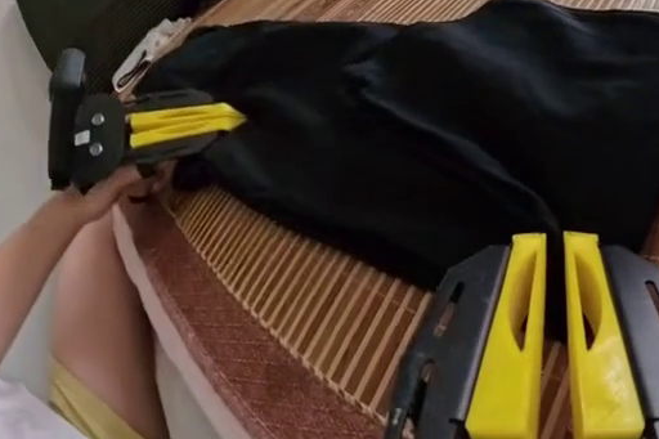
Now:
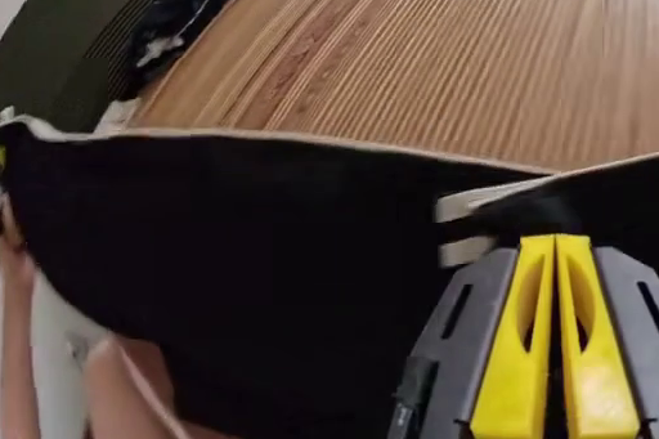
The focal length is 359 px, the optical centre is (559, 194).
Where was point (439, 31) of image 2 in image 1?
out of view
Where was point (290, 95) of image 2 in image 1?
[332, 10]
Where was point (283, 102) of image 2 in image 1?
[326, 14]
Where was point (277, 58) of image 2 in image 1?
out of view
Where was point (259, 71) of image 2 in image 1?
out of view
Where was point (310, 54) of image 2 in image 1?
out of view
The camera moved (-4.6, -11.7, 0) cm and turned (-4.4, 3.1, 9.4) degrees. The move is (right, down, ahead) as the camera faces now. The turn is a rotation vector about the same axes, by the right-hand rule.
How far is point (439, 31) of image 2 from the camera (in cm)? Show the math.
Match in image 1: out of view, so can't triangulate
Depth ≈ 43.5 cm
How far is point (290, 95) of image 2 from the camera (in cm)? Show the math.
Match in image 1: (332, 10)
Lens distortion: too large to triangulate
Depth ≈ 41.9 cm
